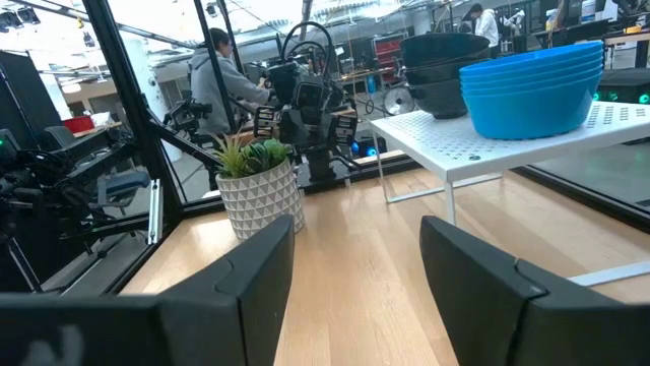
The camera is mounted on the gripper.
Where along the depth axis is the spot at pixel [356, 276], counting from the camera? ~433 millimeters.
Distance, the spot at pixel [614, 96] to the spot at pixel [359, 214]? ~2294 millimeters.
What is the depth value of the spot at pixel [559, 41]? ~2877 millimeters.
